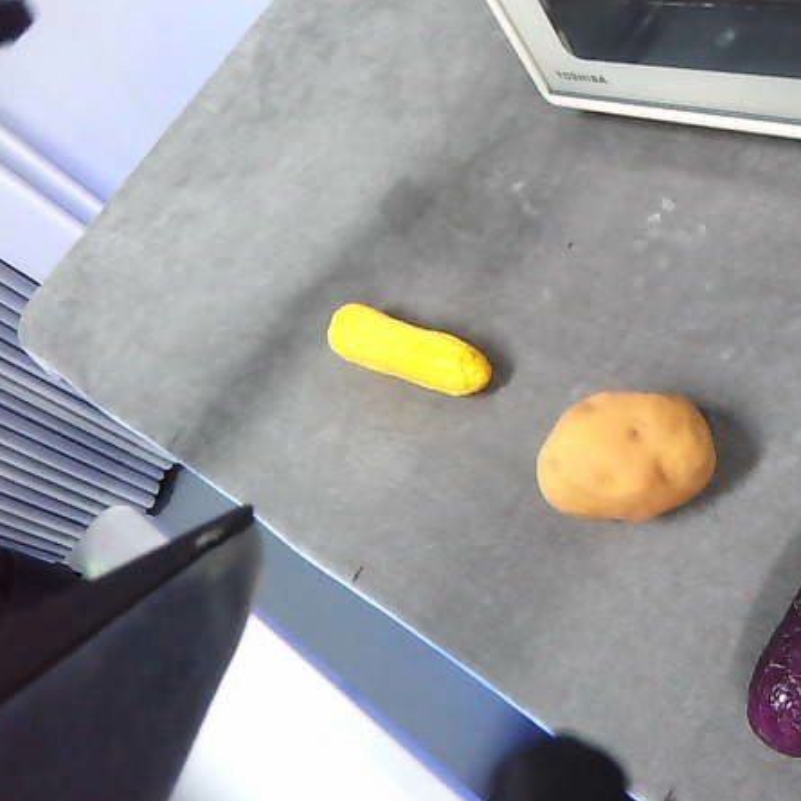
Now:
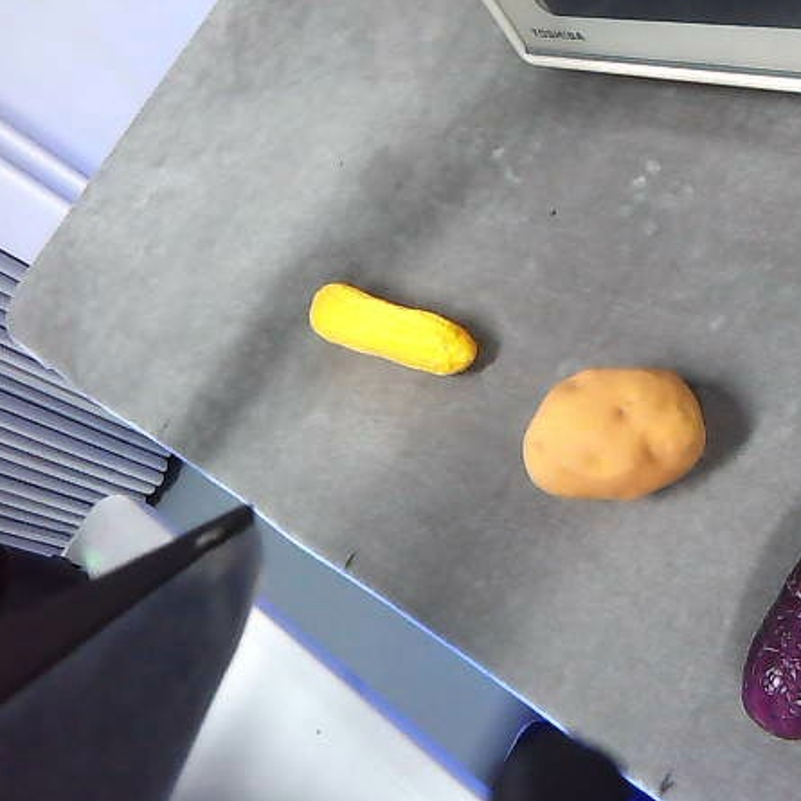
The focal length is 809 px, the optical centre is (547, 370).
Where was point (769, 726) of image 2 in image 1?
[773, 742]
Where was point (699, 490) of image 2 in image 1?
[707, 513]
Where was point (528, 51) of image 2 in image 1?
[551, 92]
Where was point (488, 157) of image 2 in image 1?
[508, 190]
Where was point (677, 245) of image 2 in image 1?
[690, 279]
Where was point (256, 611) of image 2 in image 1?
[257, 620]
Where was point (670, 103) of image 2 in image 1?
[686, 146]
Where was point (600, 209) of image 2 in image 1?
[615, 243]
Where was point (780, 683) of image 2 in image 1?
[786, 698]
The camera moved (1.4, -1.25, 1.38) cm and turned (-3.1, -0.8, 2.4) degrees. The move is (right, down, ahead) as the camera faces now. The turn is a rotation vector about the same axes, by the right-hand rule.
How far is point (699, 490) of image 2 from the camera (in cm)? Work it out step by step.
Same point in image 1: (707, 513)
Lens distortion: small
With the camera's turn undone = (707, 513) rotated by (3.1, 0.8, -2.4) degrees = (722, 462)
Parallax in y = 462 - 490 = -28 px
Pixels from centre = 462 - 370 = 92 px
Depth = (focal length · move down - pixels from centre · move ahead) / parallax = (809 · (-1.25) - 92 · 1.38) / (-28) = (-1011.25 - 126.96) / (-28) = -1138.21 / (-28) = 40.7 cm
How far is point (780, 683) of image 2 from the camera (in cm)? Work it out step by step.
Same point in image 1: (786, 698)
Lens distortion: small
With the camera's turn undone = (786, 698) rotated by (3.1, 0.8, -2.4) degrees = (806, 639)
Parallax in y = 639 - 683 = -44 px
Pixels from centre = 639 - 370 = 269 px
Depth = (focal length · move down - pixels from centre · move ahead) / parallax = (809 · (-1.25) - 269 · 1.38) / (-44) = (-1011.25 - 371.22) / (-44) = -1382.47 / (-44) = 31.4 cm
